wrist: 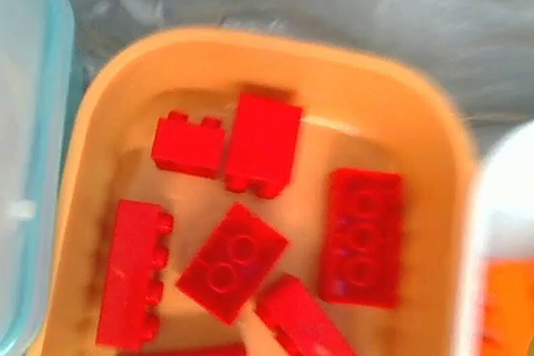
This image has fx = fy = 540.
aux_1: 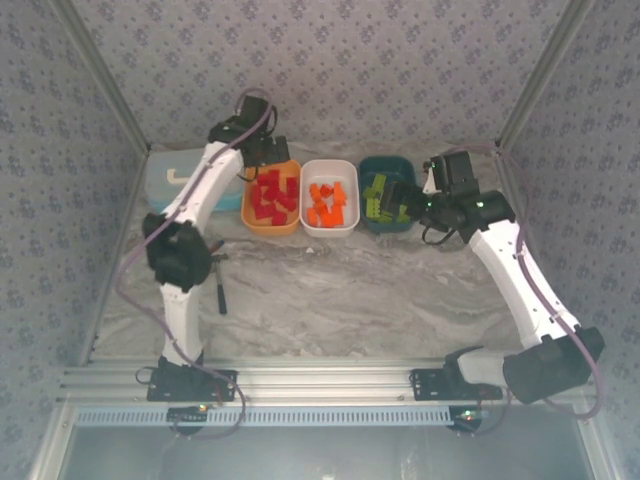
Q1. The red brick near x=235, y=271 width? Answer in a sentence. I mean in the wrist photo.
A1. My estimate is 1.2 in.

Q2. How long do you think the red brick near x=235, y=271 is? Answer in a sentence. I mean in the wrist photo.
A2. I'd guess 1.9 in.

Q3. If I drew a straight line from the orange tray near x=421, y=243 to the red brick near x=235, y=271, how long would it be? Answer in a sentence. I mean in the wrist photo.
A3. That's roughly 3.3 in.

